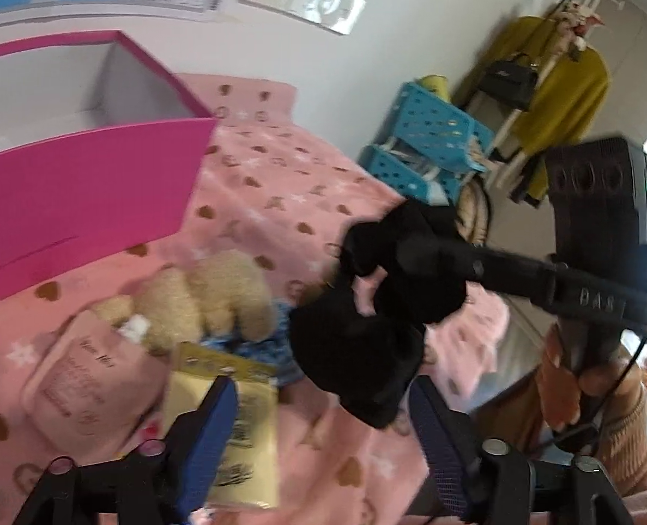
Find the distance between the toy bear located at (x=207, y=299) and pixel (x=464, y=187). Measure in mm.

Approx. 1121 mm

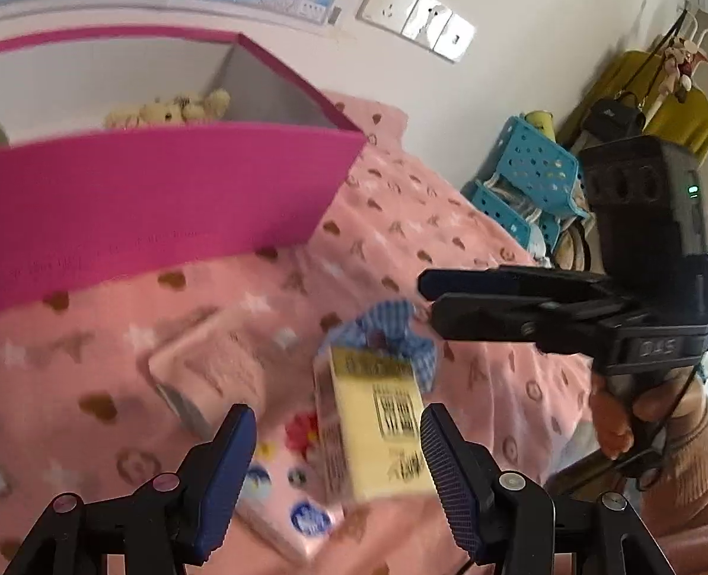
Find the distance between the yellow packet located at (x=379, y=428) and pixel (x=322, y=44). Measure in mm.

Approx. 467 mm

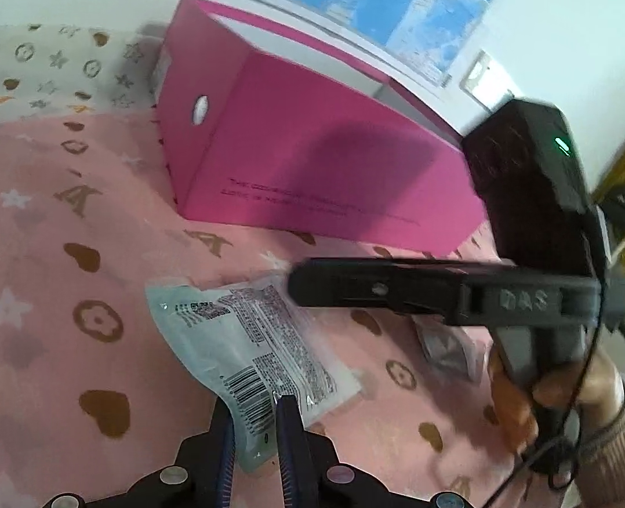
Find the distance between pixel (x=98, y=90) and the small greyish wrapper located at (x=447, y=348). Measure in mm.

Approx. 360 mm

